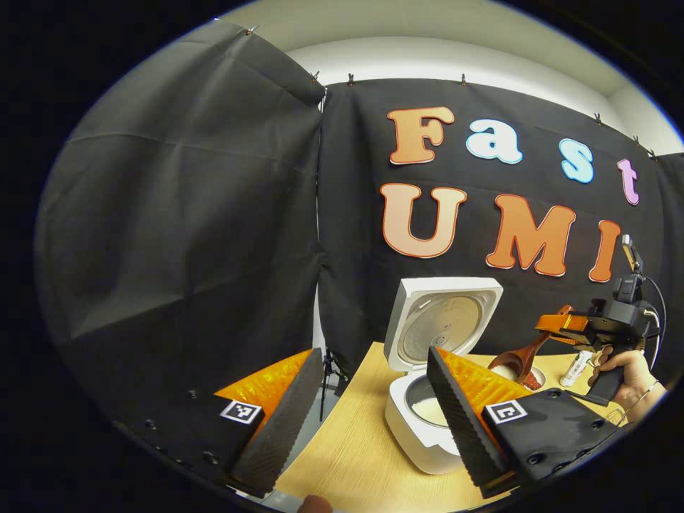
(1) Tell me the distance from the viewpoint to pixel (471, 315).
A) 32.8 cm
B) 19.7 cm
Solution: A
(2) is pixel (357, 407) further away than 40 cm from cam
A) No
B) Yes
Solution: B
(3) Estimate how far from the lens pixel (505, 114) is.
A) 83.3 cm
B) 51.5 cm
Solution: B
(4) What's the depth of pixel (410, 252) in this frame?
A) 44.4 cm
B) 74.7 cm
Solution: B
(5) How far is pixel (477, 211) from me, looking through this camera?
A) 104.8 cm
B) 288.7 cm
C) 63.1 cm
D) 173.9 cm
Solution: C
